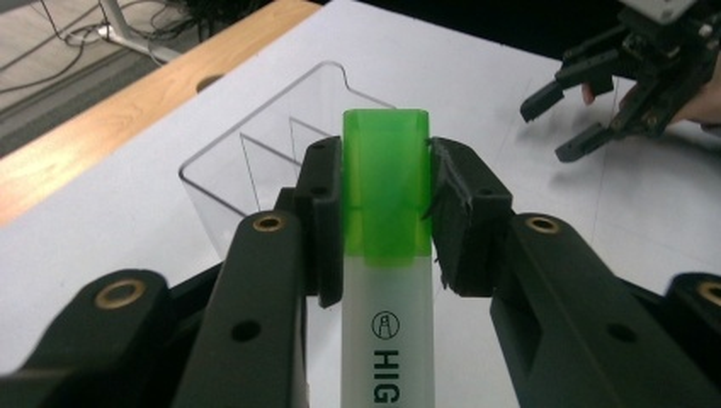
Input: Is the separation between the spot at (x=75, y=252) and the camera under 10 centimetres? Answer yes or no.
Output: no
